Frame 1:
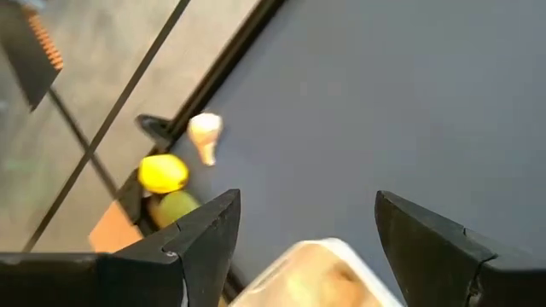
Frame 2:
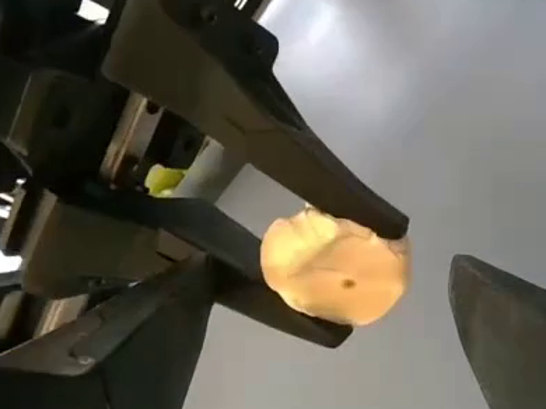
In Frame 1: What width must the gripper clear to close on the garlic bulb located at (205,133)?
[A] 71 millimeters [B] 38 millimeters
[B] 38 millimeters
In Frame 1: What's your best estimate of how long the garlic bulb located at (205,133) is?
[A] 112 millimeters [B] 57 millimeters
[B] 57 millimeters
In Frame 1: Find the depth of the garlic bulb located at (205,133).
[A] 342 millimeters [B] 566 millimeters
[A] 342 millimeters
